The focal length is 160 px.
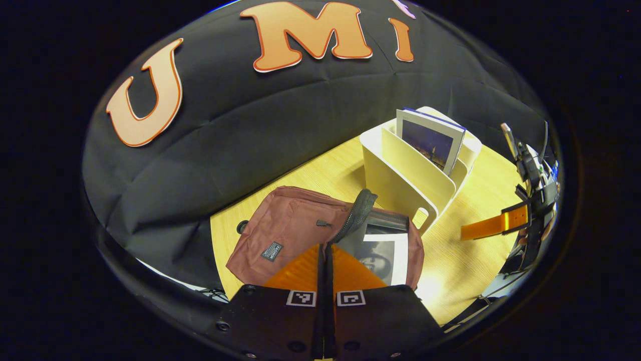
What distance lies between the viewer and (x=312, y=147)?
1.791 ft

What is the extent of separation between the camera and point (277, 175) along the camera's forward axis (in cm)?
55.9

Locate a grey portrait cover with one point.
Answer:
(383, 253)

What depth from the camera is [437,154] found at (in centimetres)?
27.6

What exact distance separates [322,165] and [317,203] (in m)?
0.245

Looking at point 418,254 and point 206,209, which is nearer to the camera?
point 418,254

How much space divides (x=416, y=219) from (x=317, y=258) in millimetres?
338

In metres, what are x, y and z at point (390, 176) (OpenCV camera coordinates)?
(0.149, -0.018, 0.311)

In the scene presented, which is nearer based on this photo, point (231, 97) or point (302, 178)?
point (231, 97)

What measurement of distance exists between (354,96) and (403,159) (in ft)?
0.995

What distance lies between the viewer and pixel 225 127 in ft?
1.080

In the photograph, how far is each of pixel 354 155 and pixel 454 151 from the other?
37.8 centimetres

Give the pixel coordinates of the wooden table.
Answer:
(465, 260)

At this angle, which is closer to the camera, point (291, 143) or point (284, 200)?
point (284, 200)

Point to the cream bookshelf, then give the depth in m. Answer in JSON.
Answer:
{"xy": [410, 175], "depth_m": 0.366}

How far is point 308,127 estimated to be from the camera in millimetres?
472

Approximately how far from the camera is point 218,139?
342 millimetres

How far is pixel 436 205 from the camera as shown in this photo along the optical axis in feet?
1.049

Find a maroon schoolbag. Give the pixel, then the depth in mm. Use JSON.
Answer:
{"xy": [285, 225], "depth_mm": 338}

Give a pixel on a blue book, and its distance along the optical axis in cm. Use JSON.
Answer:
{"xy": [430, 143], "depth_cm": 27.9}

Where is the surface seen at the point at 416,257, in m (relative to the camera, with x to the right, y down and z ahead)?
(0.188, 0.161, 0.235)

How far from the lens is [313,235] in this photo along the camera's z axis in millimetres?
327
